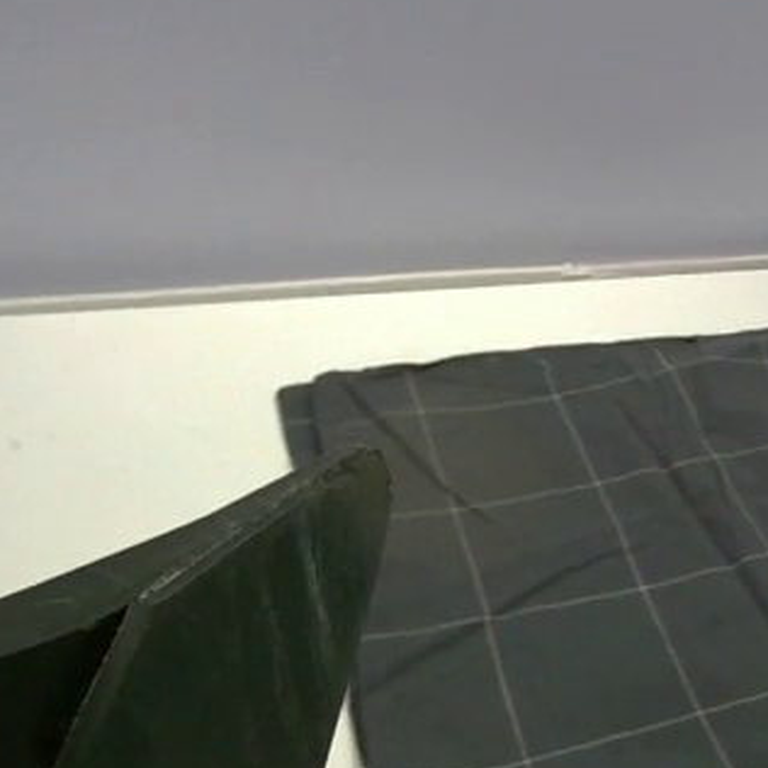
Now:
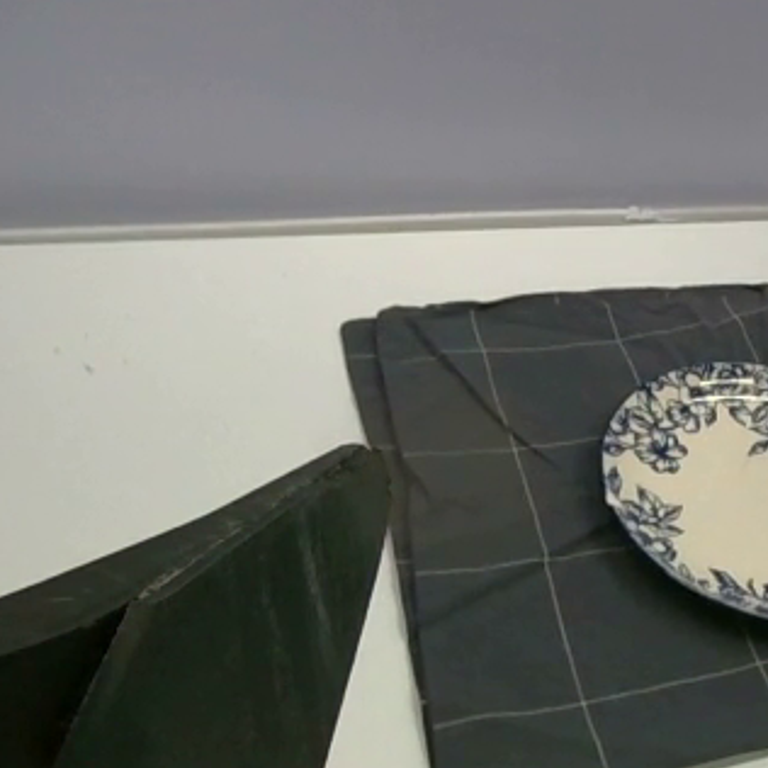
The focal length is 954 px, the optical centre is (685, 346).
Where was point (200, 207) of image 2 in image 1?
[131, 276]
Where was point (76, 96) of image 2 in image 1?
[1, 169]
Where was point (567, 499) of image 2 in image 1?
[507, 557]
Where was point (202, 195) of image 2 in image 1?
[133, 264]
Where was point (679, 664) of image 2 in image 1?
[621, 718]
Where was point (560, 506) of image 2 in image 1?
[500, 565]
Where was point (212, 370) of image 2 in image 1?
[145, 441]
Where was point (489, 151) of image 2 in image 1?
[423, 214]
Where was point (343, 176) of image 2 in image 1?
[277, 241]
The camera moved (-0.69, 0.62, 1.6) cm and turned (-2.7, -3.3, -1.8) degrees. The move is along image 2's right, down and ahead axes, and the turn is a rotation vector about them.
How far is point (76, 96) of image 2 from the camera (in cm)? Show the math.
Same point in image 1: (1, 169)
Lens distortion: too large to triangulate
Estimated depth: about 63.3 cm
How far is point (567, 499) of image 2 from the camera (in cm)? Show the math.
Same point in image 1: (507, 557)
Lens distortion: small
Corrected for the turn = (507, 557) rotated by (2.7, 3.3, 1.8) degrees = (559, 504)
Disparity in x = 559 - 567 = -8 px, too small to triangulate
Estimated depth: about 56.7 cm
